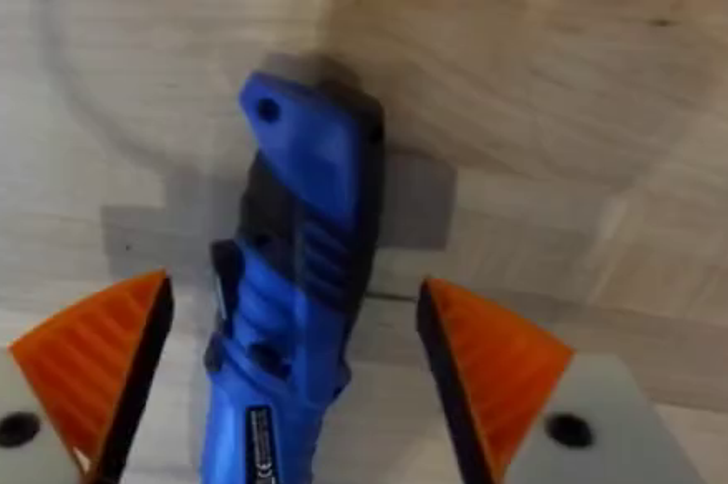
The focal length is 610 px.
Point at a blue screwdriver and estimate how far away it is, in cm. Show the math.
Location: (297, 282)
Endpoints: (215, 273), (361, 300)
Size in pixels = √((361 − 215)² + (300 − 273)²) = 148 px
Real size ≈ 5.2 cm
Depth = focal length × real size / size in pixels = 610 × 5.2 / 148 = 21.4 cm
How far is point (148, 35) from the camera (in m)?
0.196
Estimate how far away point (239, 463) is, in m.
0.238
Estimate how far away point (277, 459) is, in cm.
23.6
